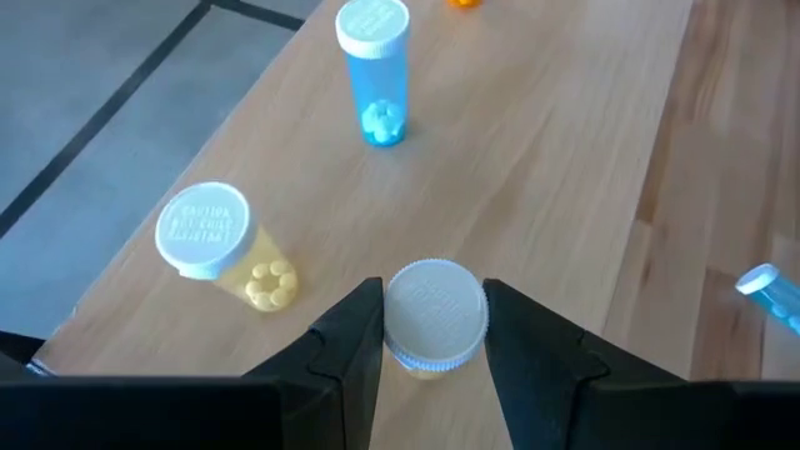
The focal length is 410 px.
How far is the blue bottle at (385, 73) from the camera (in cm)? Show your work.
True span ≈ 2.4 cm
Edge pixels: (349, 73), (408, 73)
Span in the image = 408 − 349 = 59 px
Depth = focal length × true span ÷ span in the image = 410 × 2.4 ÷ 59 = 16.7 cm
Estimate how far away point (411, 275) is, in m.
0.098
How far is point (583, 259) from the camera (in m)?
0.166
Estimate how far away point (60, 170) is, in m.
1.392
